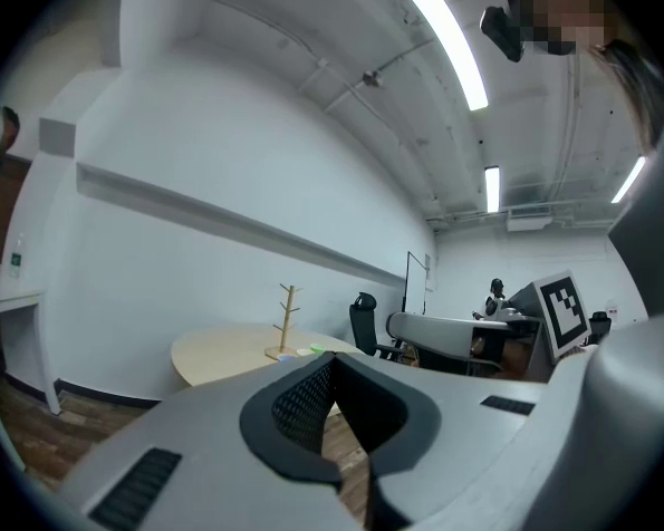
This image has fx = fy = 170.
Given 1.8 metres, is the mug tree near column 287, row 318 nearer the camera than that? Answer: yes
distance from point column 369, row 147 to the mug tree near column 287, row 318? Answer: My estimate is 2.45 metres.
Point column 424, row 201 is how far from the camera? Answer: Point column 424, row 201 sits about 3.01 metres away.
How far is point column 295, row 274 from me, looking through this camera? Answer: 1.46 metres or so.
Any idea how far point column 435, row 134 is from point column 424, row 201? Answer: roughly 1.42 metres
